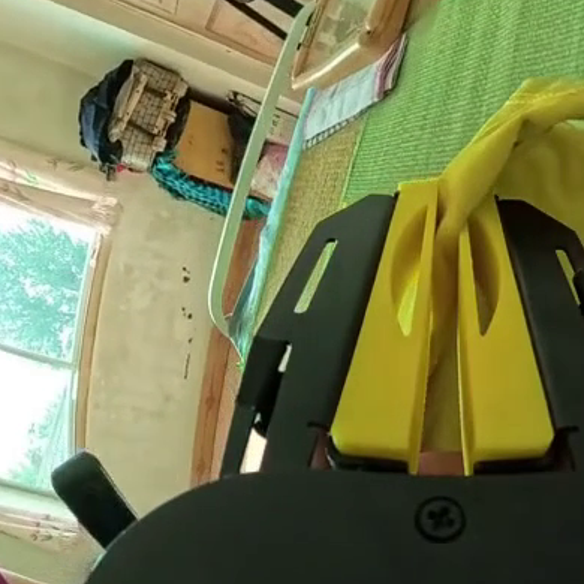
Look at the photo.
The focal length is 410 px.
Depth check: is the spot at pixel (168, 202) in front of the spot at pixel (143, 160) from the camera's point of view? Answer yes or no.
No.
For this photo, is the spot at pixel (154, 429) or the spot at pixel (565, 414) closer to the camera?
Looks like the spot at pixel (565, 414).
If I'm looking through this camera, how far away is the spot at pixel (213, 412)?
It's roughly 3.21 m from the lens.
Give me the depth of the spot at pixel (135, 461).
Roughly 3.23 m.
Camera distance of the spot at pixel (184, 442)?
Somewhere near 3.30 m.
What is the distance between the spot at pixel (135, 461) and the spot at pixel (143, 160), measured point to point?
~2.30 m
